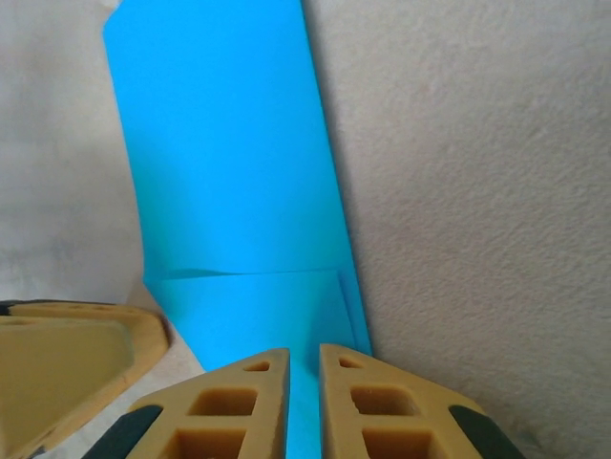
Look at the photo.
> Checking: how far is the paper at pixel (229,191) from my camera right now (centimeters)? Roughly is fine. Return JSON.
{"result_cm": 11}
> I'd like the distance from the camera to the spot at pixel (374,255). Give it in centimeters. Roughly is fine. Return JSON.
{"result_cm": 8}
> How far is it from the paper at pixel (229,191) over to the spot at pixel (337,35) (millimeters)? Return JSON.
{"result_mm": 52}
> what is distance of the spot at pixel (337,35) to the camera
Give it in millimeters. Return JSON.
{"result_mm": 82}
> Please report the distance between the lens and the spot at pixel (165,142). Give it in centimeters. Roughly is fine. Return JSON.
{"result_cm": 13}
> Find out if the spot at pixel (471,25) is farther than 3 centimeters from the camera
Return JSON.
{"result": true}
